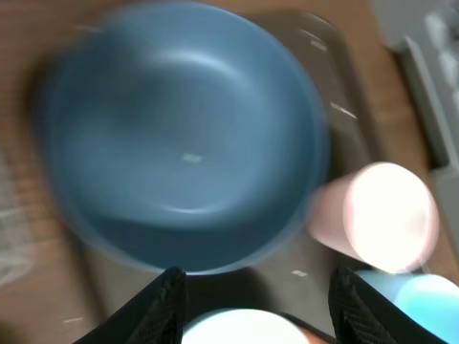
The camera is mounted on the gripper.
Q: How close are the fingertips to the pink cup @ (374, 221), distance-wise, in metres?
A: 0.159
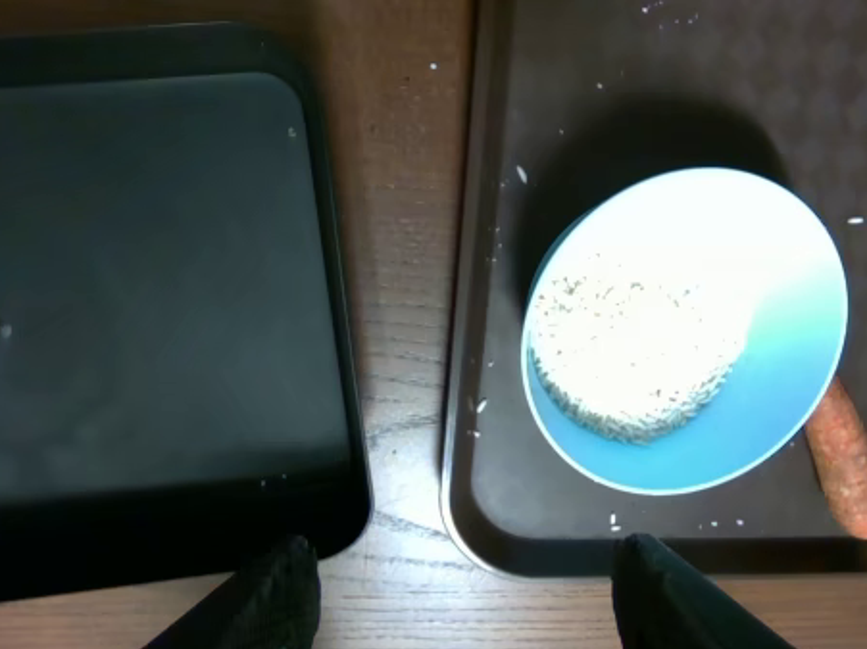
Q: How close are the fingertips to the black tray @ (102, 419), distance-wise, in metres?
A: 0.210
